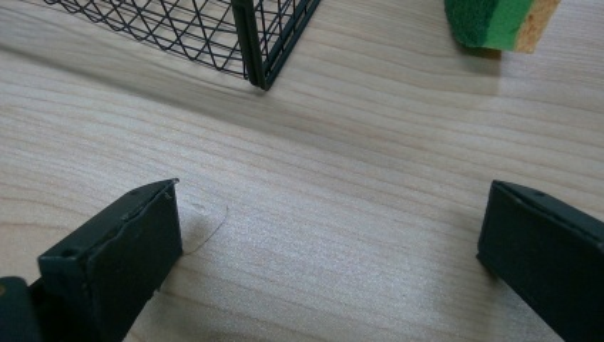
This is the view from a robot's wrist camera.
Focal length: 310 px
the sponge seen at (500, 19) depth from viewpoint - 11.0 centimetres
distance camera to pixel (294, 312) - 8.8 centimetres
depth to pixel (466, 297) - 8.9 centimetres
pixel (39, 114)–the sponge seen at (500, 19) distance - 17.6 centimetres
camera depth of pixel (326, 277) - 9.2 centimetres
measured depth of pixel (39, 114) - 11.9 centimetres
